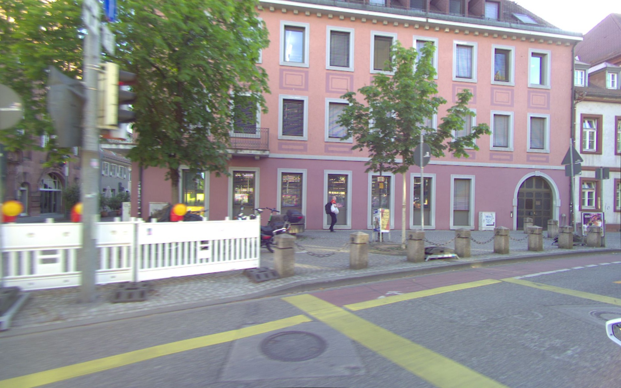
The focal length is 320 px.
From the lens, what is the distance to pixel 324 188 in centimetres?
1655

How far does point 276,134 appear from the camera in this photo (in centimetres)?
1608

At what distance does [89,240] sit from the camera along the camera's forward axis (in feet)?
14.7

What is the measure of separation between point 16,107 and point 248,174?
11859 millimetres

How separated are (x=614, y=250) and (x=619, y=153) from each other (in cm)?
1312

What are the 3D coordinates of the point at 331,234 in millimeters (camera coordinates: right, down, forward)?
(782, 1567, 13479)

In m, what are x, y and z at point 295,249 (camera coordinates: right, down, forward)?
(-0.49, 1.44, 8.94)

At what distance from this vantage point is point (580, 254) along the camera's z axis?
9.64m

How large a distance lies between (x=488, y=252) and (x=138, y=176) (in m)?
14.6

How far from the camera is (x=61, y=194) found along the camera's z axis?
96.0 feet

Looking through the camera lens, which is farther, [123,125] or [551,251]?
[551,251]

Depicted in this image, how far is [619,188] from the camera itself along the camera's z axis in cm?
1986

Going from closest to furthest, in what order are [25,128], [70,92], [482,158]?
[70,92] < [25,128] < [482,158]

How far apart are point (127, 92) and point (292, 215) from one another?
525cm

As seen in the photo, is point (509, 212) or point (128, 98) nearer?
point (128, 98)

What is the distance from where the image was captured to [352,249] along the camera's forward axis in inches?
268

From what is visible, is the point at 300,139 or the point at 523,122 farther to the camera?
the point at 523,122

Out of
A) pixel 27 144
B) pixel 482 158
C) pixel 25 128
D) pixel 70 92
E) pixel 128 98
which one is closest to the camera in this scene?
pixel 70 92

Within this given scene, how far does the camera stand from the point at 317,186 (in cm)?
1646

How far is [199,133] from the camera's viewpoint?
9.09 metres

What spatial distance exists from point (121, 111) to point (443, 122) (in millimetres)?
7885

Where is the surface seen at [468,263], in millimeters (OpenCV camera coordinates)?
(3819, 1575, 7800)

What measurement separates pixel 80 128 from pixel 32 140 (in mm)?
3135
